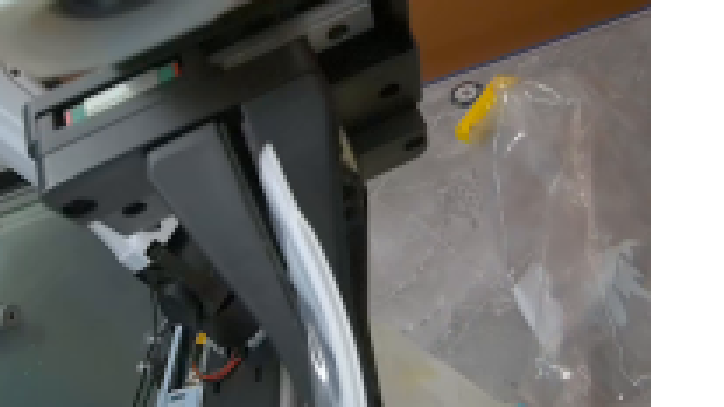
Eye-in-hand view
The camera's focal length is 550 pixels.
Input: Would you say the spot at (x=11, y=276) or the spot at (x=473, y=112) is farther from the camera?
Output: the spot at (x=11, y=276)
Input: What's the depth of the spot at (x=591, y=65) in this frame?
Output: approx. 59.2 centimeters
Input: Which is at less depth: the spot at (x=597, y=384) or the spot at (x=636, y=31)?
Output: the spot at (x=597, y=384)
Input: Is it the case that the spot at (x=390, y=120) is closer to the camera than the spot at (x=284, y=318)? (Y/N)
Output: N
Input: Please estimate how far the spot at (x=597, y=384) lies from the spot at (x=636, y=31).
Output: approx. 40.0 centimeters
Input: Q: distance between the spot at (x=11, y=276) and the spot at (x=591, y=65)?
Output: approx. 76.8 centimeters
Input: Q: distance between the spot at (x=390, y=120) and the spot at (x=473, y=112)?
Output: approx. 45.2 centimeters
